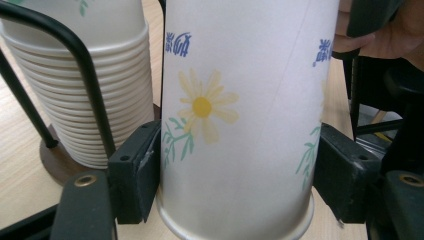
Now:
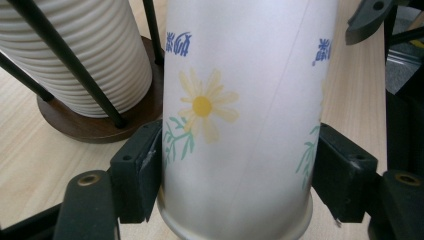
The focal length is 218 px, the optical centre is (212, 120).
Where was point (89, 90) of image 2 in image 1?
[104, 140]
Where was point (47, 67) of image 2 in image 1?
[73, 116]
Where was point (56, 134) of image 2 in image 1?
[48, 181]
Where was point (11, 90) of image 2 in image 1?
[15, 134]
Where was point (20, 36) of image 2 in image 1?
[65, 89]
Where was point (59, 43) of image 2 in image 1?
[98, 98]
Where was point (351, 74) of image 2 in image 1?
hidden
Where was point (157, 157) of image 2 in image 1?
on the gripper
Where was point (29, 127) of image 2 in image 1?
[22, 171]
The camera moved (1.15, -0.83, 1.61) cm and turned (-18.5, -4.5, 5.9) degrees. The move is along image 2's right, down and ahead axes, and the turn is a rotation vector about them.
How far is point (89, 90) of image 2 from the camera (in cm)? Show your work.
In image 1: (104, 140)
Lens distortion: small
Without the rotation = (104, 140) rotated by (18.5, 4.5, -5.9) degrees = (122, 79)
Shift in x = 122 - 89 = 33 px
Pixels from centre = 122 - 212 = -90 px
Depth = (focal length · move right - pixels from centre · move ahead) / shift = (218 · 1.15 - (-90) · 1.61) / 33 = (250.7 - (-144.9)) / 33 = 395.6 / 33 = 12.0 cm
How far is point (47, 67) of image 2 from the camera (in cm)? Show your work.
In image 1: (73, 116)
Lens distortion: small
Without the rotation = (73, 116) rotated by (18.5, 4.5, -5.9) degrees = (87, 59)
Shift in x = 87 - 47 = 40 px
Pixels from centre = 87 - 212 = -125 px
Depth = (focal length · move right - pixels from centre · move ahead) / shift = (218 · 1.15 - (-125) · 1.61) / 40 = (250.7 - (-201.25)) / 40 = 451.95 / 40 = 11.3 cm
